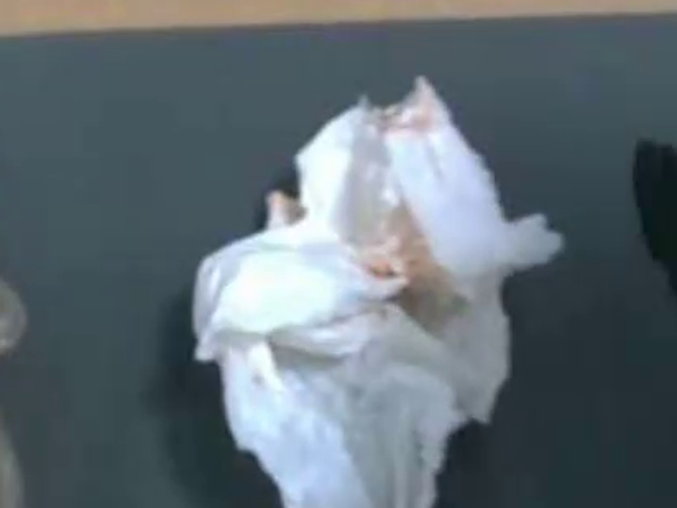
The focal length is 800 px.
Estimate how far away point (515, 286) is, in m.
0.18
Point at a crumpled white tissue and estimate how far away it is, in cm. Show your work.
Pixel: (365, 318)
Endpoints: (193, 312), (470, 421)
Size in pixels = sqrt((470 - 193)^2 + (421 - 312)^2) = 298 px
Real size ≈ 5.4 cm
Depth = focal length * real size / size in pixels = 800 * 5.4 / 298 = 14.5 cm
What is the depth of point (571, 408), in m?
0.17
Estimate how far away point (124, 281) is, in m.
0.17
